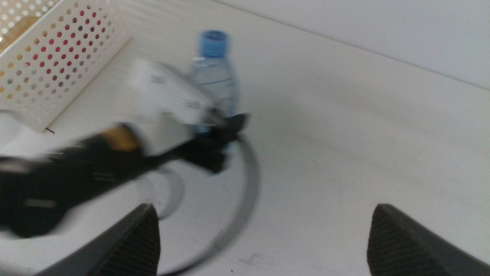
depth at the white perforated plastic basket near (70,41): 50.4 centimetres.
